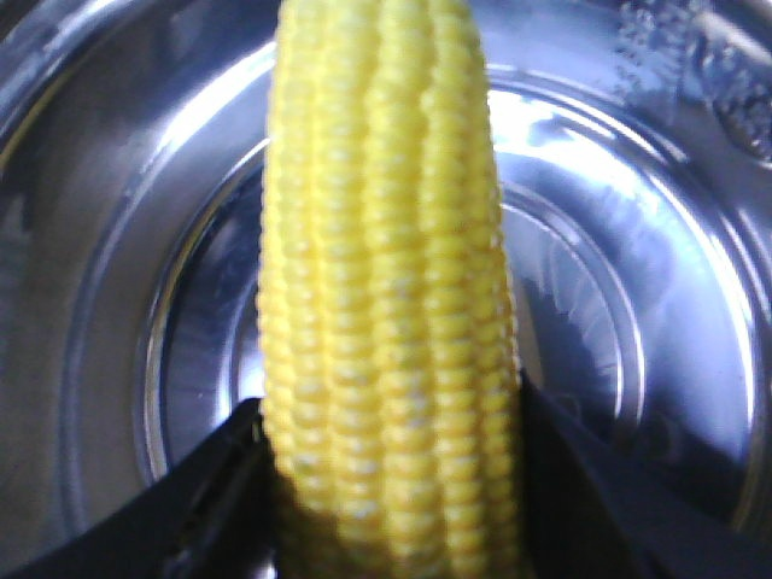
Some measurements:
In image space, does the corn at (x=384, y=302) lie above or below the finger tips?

Above

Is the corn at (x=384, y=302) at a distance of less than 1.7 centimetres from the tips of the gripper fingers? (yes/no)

No

